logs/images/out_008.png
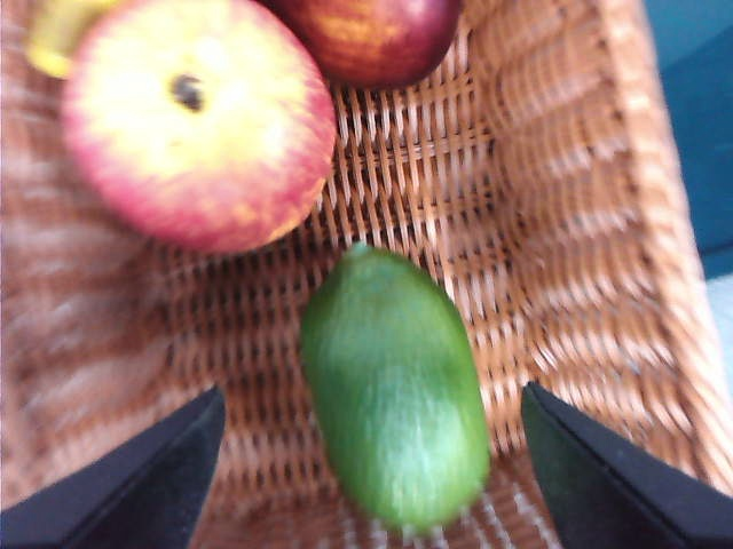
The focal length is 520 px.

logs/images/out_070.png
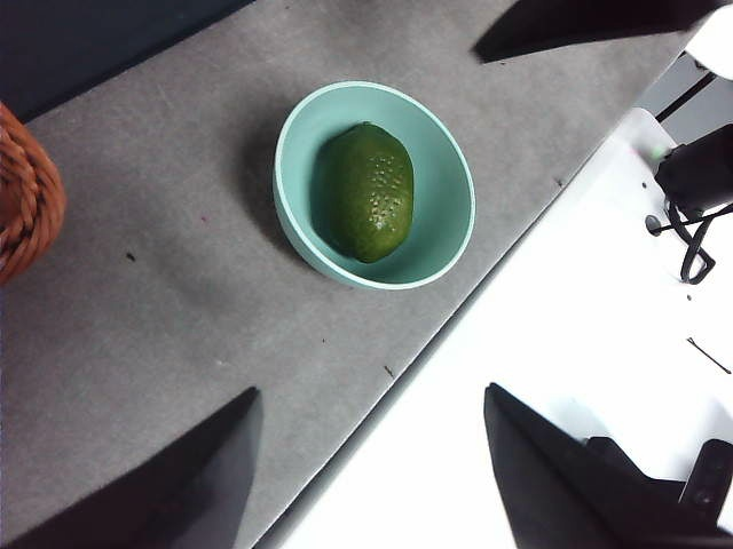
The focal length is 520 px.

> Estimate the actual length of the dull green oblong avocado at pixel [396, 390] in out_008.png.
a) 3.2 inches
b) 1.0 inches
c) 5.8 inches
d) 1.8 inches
a)
